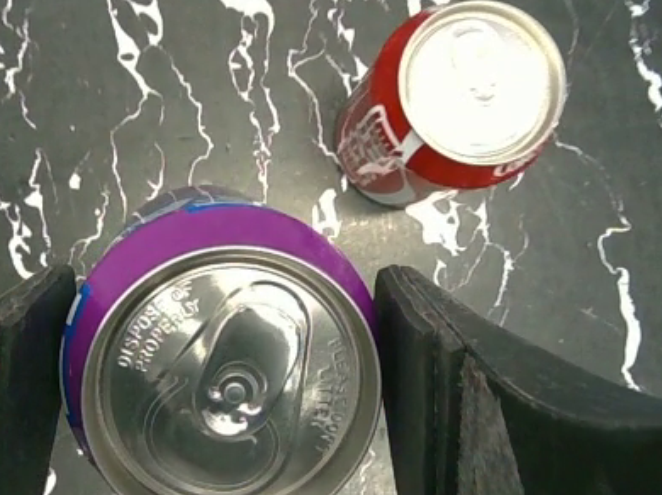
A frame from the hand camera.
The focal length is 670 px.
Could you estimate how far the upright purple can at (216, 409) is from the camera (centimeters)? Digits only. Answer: 11.9
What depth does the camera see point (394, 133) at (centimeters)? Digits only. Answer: 22.1
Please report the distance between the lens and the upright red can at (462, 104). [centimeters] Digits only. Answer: 21.4
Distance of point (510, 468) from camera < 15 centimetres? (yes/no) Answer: yes
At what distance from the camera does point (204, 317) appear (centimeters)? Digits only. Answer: 11.7
